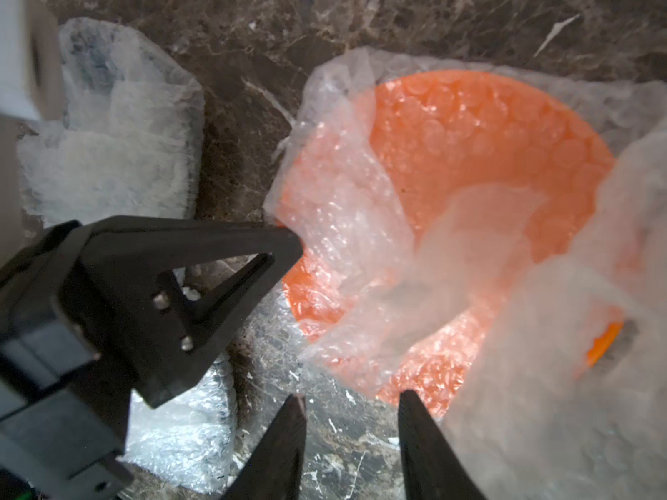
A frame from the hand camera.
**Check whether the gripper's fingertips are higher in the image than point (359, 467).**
yes

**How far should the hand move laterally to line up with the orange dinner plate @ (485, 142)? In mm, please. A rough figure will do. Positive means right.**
52

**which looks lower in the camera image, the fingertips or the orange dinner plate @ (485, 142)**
the fingertips

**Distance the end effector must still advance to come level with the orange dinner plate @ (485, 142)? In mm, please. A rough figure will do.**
53

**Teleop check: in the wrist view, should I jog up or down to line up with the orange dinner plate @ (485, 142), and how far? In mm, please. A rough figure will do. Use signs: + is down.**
-73

